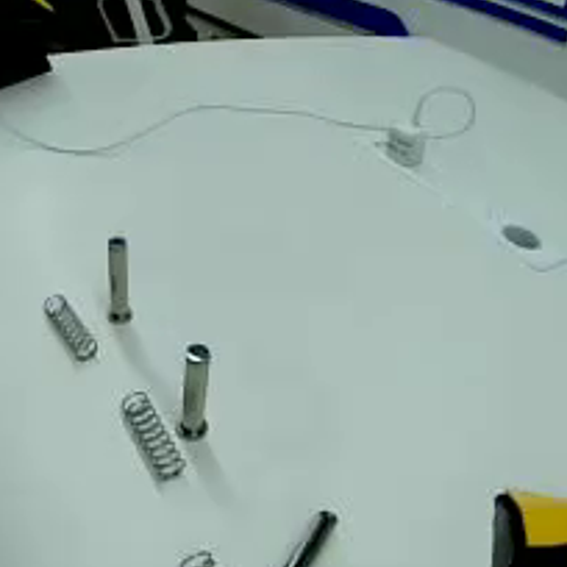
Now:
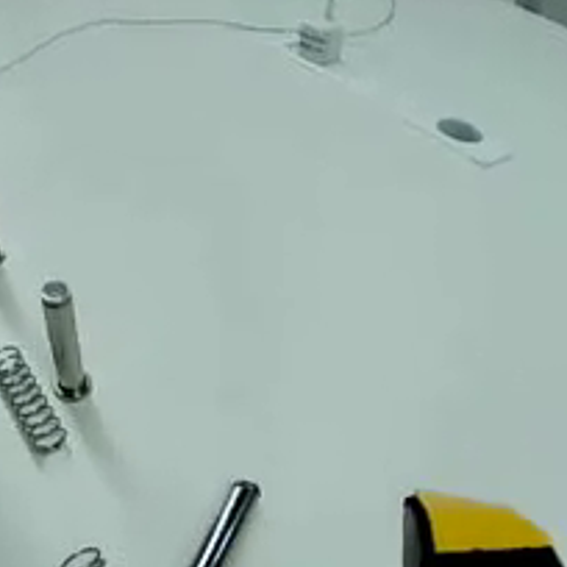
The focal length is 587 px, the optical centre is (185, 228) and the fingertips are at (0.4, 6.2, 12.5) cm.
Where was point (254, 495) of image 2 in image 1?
[333, 522]
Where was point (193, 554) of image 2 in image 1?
[282, 562]
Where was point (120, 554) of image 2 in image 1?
[226, 558]
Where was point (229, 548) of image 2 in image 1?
[310, 560]
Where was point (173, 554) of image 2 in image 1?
[267, 561]
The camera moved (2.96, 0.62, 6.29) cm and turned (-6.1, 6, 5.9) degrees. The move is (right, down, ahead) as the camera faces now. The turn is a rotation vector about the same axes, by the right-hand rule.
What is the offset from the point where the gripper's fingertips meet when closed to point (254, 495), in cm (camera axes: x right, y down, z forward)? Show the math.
In image 1: (333, 522)
Lens distortion: too large to triangulate
Depth ≈ 19.7 cm
Right of the camera ≈ 2.5 cm
Down from the camera ≈ 9.7 cm
Offset = (right, down, depth) - fingertips = (2.5, 9.7, 19.7) - (0.4, 6.2, 12.5) = (2.1, 3.5, 7.2) cm
Would the fingertips close on that exact spot? no
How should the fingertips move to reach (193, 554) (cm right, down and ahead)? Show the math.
In image 1: (282, 562)
Lens distortion: too large to triangulate
Depth ≈ 18.4 cm
Right of the camera ≈ 0.3 cm
Down from the camera ≈ 11.5 cm
Offset = (right, down, depth) - fingertips = (0.3, 11.5, 18.4) - (0.4, 6.2, 12.5) = (-0.1, 5.3, 5.9) cm
Would the fingertips close on that exact spot? no
